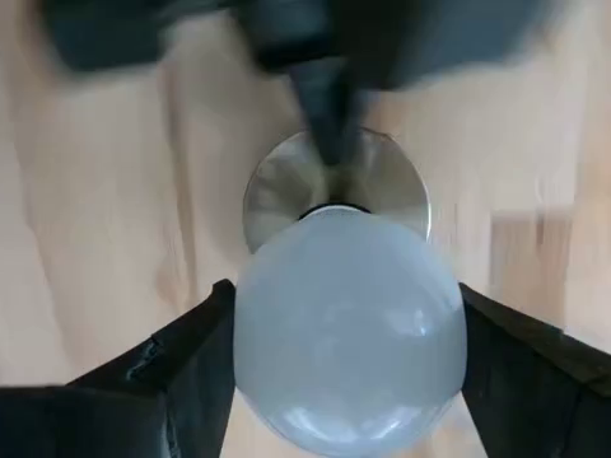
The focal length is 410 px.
Distance from the fingertips to the white bulb: 24 millimeters.
